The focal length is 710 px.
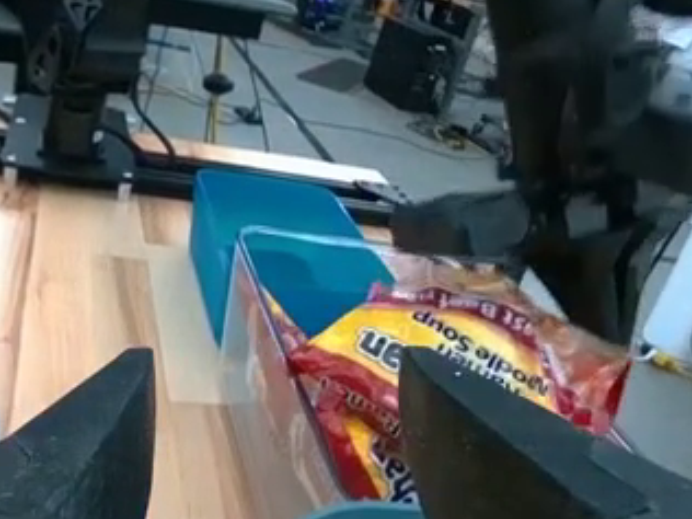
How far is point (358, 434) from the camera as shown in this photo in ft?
0.997

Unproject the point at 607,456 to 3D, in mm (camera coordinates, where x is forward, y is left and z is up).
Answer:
(74, -25, -19)

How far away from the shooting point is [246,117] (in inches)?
133.91

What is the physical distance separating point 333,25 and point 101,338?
4.692m

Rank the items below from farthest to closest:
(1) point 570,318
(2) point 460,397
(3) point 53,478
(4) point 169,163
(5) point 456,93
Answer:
(5) point 456,93
(4) point 169,163
(1) point 570,318
(2) point 460,397
(3) point 53,478

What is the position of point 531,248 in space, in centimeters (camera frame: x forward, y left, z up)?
(33.0, -7.9, 0.5)

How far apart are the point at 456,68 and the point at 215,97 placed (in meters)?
3.256

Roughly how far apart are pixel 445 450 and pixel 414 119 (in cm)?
445.0

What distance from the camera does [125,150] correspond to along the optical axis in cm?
69.7

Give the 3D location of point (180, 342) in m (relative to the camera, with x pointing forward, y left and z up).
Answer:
(0.489, 0.117, -0.059)

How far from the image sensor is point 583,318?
349 mm

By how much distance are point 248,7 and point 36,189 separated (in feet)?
1.980

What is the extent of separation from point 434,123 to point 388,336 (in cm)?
425.5

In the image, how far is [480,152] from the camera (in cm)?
418.3

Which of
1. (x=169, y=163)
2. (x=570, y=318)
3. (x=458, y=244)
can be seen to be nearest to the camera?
(x=458, y=244)

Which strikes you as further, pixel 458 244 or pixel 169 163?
pixel 169 163

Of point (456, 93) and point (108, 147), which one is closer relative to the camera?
point (108, 147)

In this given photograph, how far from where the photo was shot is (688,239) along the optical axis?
261.6cm

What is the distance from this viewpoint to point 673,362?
2656 millimetres

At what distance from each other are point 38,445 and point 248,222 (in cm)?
54.8

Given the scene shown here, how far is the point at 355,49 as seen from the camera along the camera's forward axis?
491.0cm

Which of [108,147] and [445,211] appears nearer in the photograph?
[445,211]

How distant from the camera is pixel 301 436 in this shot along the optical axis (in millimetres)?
307
